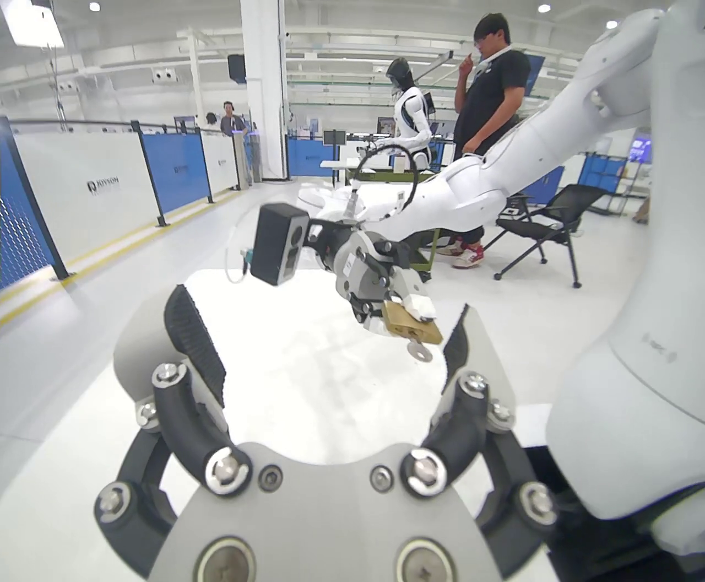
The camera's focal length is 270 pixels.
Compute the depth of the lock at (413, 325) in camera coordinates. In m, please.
Its depth is about 0.195 m.
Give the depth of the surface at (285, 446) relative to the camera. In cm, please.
33.0 cm, roughly.
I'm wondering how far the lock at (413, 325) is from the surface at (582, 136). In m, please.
That's roughly 0.427 m.
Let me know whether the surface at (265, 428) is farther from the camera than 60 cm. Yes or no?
no
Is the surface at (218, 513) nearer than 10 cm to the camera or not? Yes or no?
yes
